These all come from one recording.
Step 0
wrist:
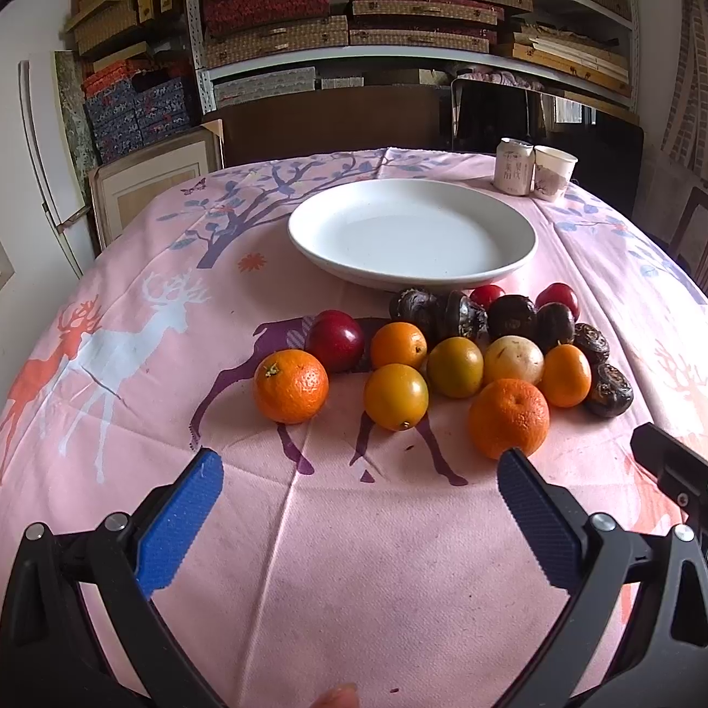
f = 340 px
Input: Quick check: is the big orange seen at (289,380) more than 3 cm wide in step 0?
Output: yes
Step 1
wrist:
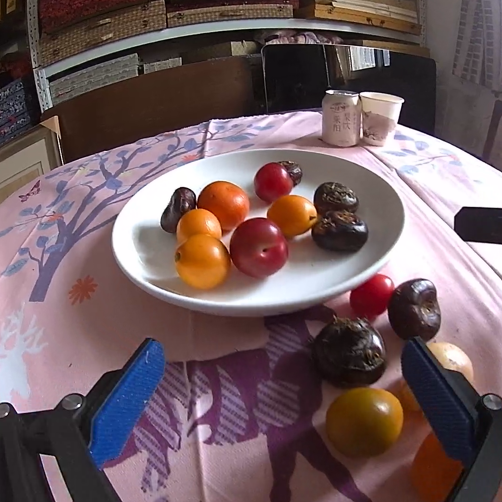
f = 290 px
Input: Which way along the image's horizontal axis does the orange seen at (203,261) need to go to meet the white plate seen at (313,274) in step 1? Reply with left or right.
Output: right
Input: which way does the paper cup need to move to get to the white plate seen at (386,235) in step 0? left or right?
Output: left
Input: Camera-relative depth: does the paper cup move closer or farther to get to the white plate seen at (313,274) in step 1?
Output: closer
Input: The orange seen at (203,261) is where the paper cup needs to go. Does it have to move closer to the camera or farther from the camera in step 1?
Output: closer
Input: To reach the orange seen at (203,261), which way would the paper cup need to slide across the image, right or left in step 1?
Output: left
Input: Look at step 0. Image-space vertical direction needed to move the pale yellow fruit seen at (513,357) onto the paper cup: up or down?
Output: up
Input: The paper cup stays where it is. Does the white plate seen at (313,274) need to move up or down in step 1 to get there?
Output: up
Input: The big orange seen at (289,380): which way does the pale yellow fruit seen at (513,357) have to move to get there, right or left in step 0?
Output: left
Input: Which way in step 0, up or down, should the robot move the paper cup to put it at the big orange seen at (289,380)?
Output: down
